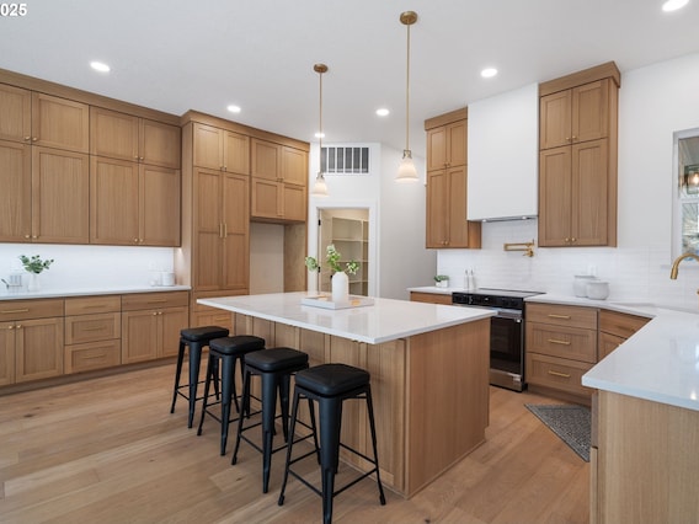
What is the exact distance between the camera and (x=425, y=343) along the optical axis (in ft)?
6.70

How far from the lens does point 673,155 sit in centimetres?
317

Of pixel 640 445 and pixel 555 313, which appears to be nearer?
pixel 640 445

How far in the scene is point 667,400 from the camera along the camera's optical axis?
3.13 ft

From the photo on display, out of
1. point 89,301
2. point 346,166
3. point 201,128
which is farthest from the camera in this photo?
point 346,166

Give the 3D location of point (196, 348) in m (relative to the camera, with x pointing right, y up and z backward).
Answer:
(-1.17, -0.67, -2.93)

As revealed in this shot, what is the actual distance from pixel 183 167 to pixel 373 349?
3810 millimetres

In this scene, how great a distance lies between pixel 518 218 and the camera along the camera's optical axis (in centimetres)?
394

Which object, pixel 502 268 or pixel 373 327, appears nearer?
pixel 373 327

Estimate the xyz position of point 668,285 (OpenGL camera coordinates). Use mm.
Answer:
(2788, -210, -3167)

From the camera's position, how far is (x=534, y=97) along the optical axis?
144 inches

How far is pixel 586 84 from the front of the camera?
3379 mm

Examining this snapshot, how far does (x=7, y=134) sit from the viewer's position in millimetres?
3705

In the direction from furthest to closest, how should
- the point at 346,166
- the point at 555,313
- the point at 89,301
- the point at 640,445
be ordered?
1. the point at 346,166
2. the point at 89,301
3. the point at 555,313
4. the point at 640,445

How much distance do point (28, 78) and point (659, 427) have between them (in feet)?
17.5

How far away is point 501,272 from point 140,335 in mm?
4098

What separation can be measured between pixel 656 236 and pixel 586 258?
23.1 inches

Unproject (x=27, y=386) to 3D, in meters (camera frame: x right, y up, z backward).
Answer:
(-3.06, -1.19, -3.71)

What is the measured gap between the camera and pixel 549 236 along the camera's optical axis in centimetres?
363

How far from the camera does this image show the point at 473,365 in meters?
2.40

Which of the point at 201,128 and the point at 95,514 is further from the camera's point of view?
the point at 201,128

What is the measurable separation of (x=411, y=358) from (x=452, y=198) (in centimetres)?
288

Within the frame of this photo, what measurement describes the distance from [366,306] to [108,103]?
12.4ft
